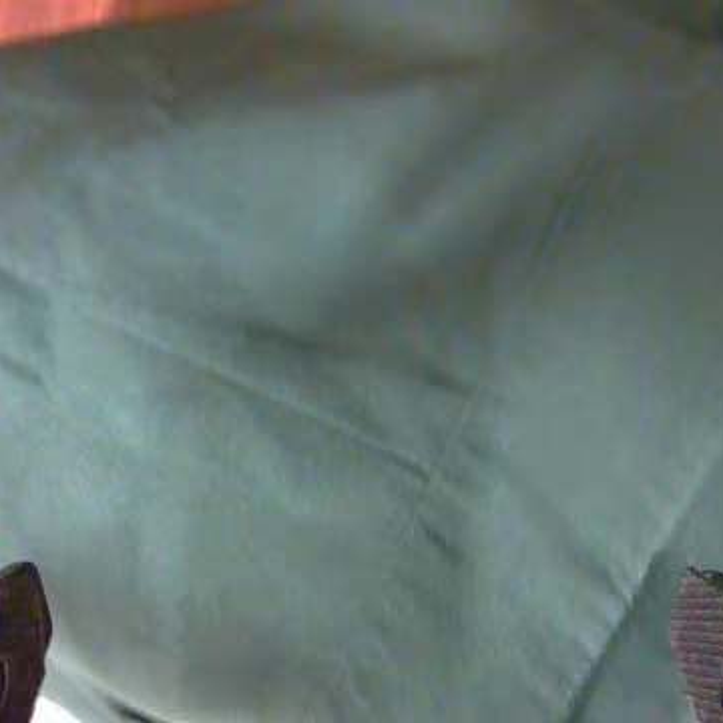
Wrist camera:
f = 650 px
[INFO] lateral move to align with the green cloth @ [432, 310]: right 11 millimetres
[INFO] range to the green cloth: 124 millimetres
